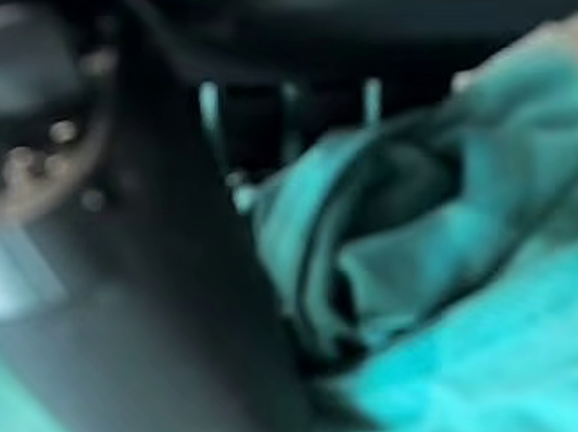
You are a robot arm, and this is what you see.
pixel (84, 385) or pixel (288, 105) nearer camera: pixel (84, 385)
depth margin pixel (288, 208) over pixel (142, 278): 0.043 metres
depth reading for pixel (302, 30): 0.064 metres
